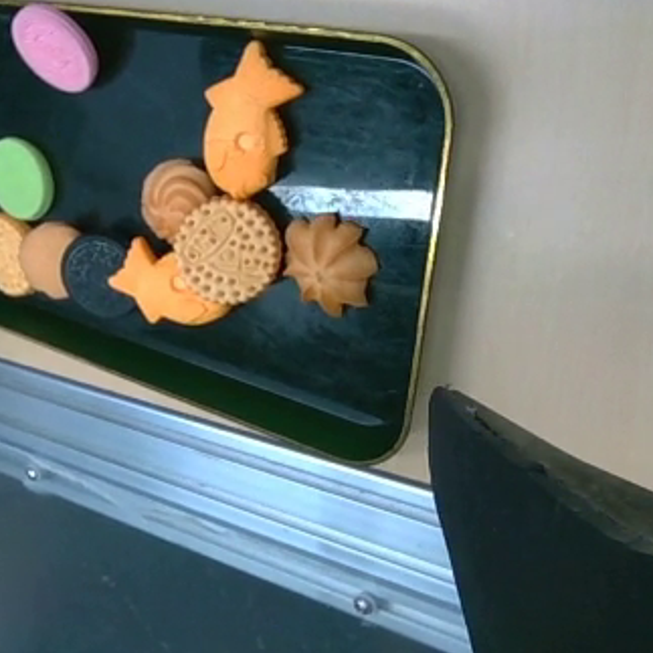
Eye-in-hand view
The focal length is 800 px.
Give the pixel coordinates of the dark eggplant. Not in the image
Where in the image can you see any small assorted cookies? column 229, row 247
Locate the black gold-rimmed tray with one point. column 379, row 140
